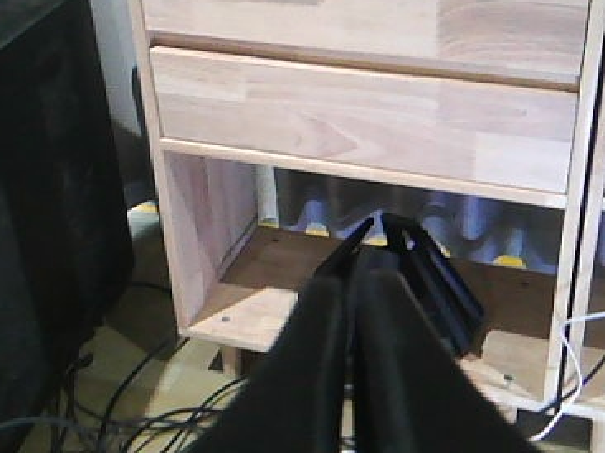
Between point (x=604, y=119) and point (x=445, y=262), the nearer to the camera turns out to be point (x=604, y=119).
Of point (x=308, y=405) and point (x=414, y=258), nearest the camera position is point (x=308, y=405).
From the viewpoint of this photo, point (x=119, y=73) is 1.62 m away.
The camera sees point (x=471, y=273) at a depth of 1.43 m.
